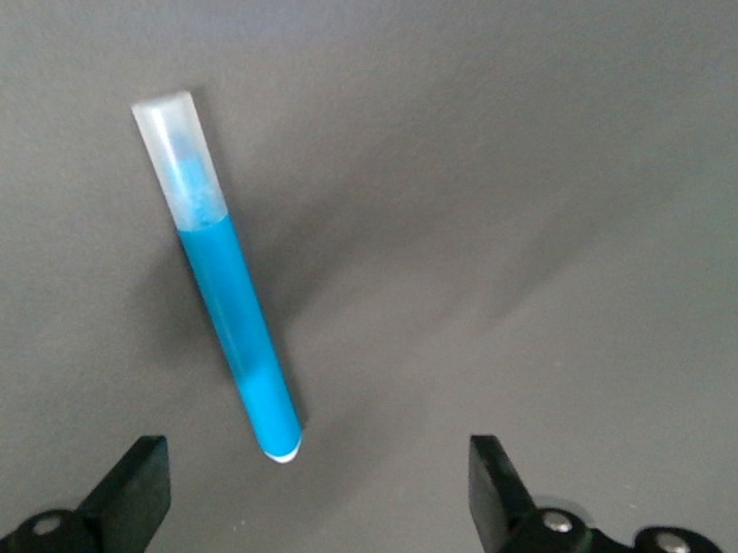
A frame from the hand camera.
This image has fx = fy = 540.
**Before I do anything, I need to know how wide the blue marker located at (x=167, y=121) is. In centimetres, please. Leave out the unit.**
1.5

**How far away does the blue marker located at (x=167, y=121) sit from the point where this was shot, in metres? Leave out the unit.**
0.145

